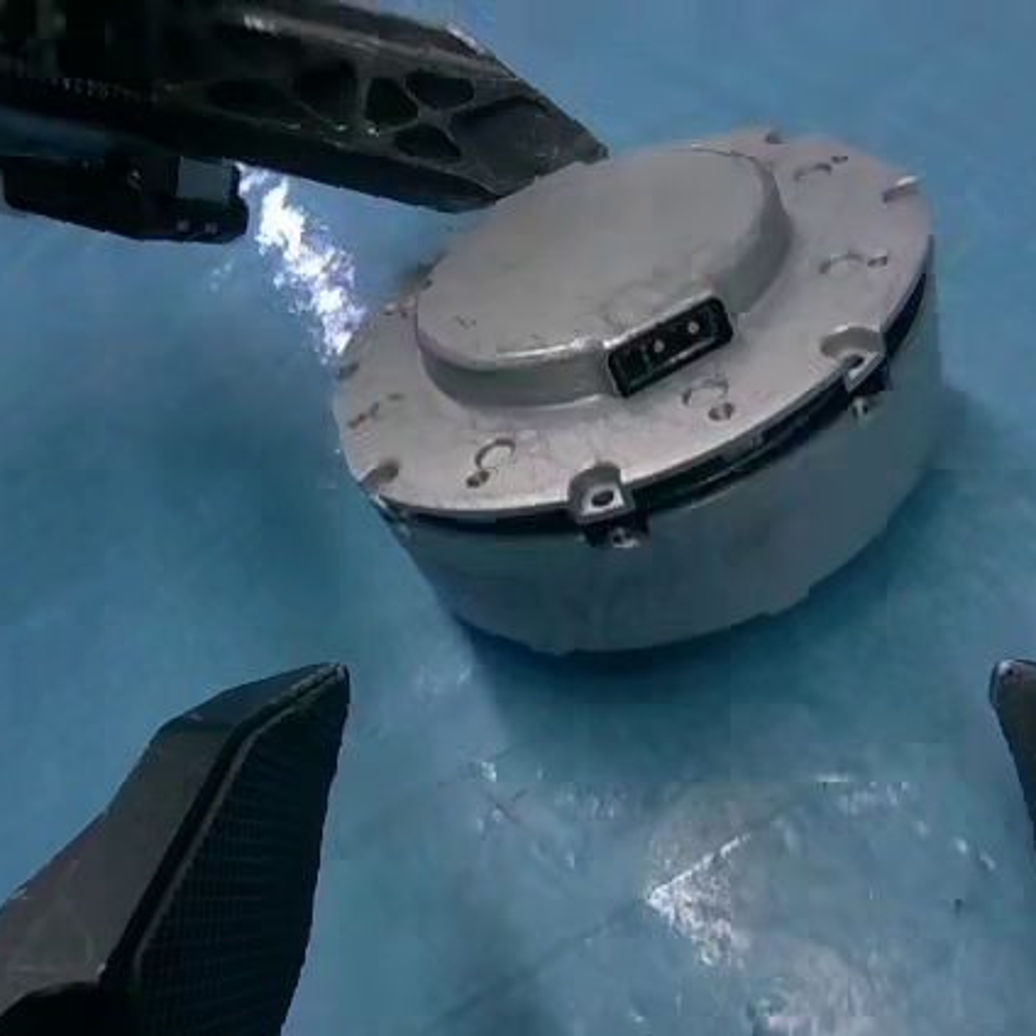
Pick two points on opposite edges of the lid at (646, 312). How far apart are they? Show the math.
Real size ≈ 8.2 cm
Endpoints: (337, 416), (928, 219)
Size in the image = √((928 - 337)² + (416 - 219)²) = 623 px
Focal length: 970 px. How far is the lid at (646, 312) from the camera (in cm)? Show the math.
Distance = focal length · real size / size in the image = 970 · 8.2 / 623 = 12.8 cm
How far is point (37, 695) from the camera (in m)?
0.182
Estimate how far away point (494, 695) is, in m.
0.145
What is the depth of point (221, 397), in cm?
22.3
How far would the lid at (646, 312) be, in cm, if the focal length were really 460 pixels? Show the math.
Distance = focal length · real size / size in the image = 460 · 8.2 / 623 = 6.1 cm
